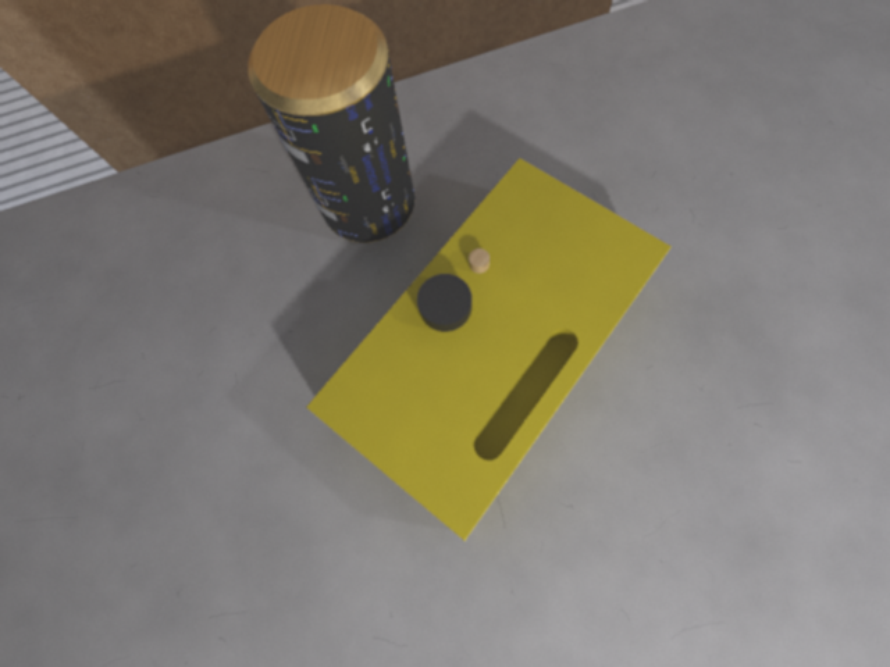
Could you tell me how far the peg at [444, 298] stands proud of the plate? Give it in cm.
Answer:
1.2 cm
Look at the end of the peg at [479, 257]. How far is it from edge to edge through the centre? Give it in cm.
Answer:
1.1 cm
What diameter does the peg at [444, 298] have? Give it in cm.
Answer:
3.0 cm
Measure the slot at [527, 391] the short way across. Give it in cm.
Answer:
1.5 cm
